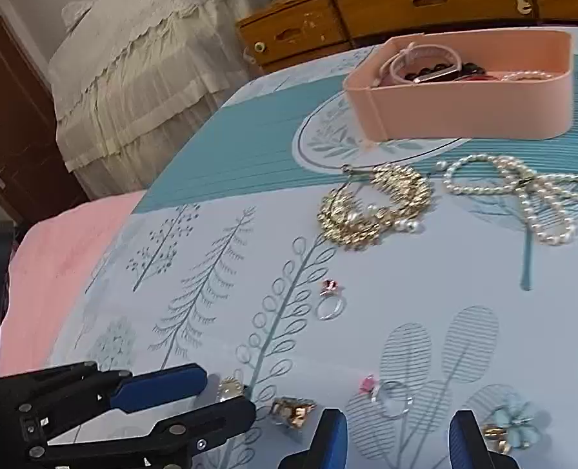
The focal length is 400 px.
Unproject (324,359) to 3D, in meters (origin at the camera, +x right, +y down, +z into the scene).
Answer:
(0.017, 0.060, 0.185)

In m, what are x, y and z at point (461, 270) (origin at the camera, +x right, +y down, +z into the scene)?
(0.084, 0.016, 0.181)

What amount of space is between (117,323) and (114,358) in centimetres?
3.8

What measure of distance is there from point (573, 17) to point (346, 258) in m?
0.87

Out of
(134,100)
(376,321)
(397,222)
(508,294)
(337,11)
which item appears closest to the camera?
(508,294)

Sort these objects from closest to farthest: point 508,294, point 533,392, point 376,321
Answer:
point 533,392
point 508,294
point 376,321

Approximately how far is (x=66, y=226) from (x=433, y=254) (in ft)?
4.35

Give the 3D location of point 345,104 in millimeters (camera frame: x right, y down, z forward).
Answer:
(51, -137, 394)

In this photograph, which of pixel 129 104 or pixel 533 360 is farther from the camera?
pixel 129 104

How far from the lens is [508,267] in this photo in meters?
0.17

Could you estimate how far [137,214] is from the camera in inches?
18.52

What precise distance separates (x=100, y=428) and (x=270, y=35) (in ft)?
3.73

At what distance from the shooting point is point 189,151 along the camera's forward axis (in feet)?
1.75

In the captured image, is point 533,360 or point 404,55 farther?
point 404,55

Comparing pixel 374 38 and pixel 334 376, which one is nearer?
pixel 334 376

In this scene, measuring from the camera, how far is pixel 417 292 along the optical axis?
0.18 metres

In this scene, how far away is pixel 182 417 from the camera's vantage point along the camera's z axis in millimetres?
151

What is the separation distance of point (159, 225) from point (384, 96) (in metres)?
0.26

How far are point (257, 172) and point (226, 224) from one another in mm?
66

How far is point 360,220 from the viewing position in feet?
0.79

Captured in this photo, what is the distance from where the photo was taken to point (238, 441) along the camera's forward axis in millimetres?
177

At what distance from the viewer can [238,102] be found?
591 millimetres

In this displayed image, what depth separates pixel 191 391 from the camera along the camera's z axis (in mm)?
203
